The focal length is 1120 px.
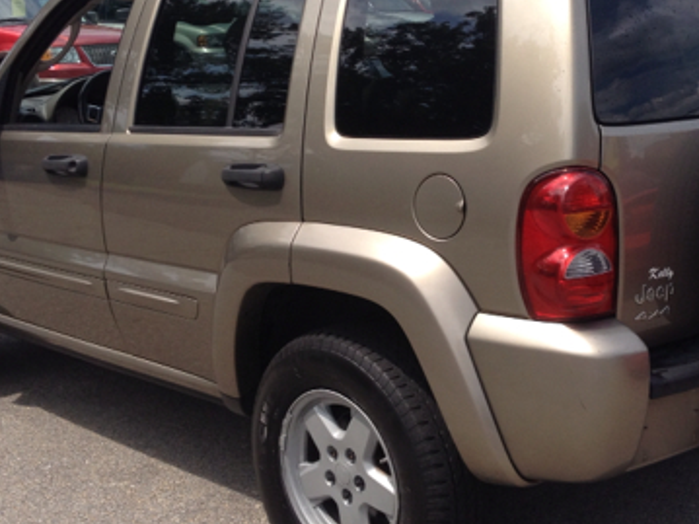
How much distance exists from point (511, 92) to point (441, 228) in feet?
1.27

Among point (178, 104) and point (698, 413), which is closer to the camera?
point (698, 413)

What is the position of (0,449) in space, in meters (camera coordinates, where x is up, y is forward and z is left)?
(-0.73, 4.54, 1.36)

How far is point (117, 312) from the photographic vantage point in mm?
3938

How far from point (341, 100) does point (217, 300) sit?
76 cm

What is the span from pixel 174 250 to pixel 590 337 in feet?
4.96

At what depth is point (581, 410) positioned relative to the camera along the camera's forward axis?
8.68 feet

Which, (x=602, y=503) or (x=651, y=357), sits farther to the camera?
(x=602, y=503)

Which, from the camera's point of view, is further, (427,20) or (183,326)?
(183,326)

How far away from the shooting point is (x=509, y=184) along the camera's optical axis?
8.86ft

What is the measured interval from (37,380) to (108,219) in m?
1.75

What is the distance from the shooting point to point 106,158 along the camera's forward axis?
3862mm

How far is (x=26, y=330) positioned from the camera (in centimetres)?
452

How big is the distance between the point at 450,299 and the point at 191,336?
1.15 metres

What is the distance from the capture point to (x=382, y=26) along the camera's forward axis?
3.07 meters

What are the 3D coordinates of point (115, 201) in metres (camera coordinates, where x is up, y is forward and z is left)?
(0.21, 3.84, 0.79)

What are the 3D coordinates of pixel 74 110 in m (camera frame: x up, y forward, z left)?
(0.61, 4.56, 1.10)

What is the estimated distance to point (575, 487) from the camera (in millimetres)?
3934

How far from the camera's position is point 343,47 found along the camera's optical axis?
3.13 metres

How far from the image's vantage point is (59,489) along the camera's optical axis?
13.5ft

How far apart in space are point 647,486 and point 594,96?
1.77m
